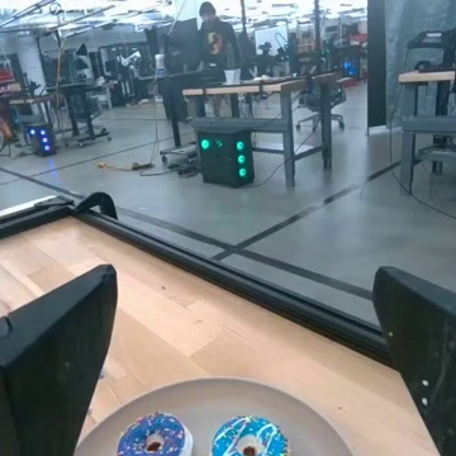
In the left-right direction, the blue sprinkled donut at (157, 436) is displaced from the claw by 4 centimetres to the left.
For the fingertips to be even with the blue sprinkled donut at (157, 436), the arm must advance 11 centimetres.
In my own camera frame, to point at the blue sprinkled donut at (157, 436) I have to go down.
